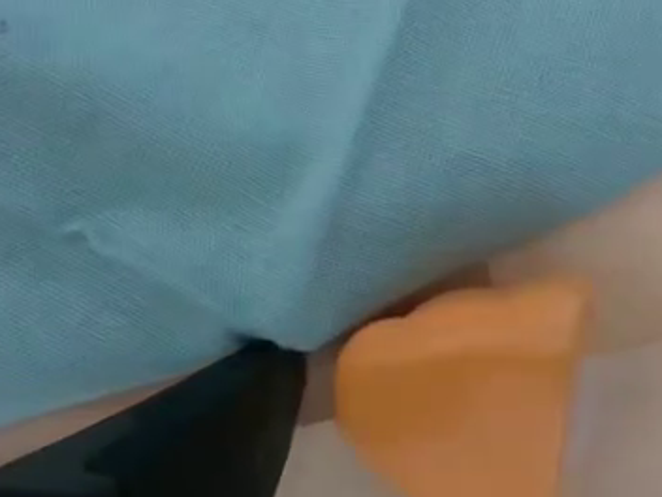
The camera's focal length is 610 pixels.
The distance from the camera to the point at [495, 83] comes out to 109 millimeters.
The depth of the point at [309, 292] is 112 millimeters.
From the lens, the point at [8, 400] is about 119 millimeters away.
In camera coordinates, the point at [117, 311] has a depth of 114 millimeters.
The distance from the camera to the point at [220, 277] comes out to 113 millimeters.
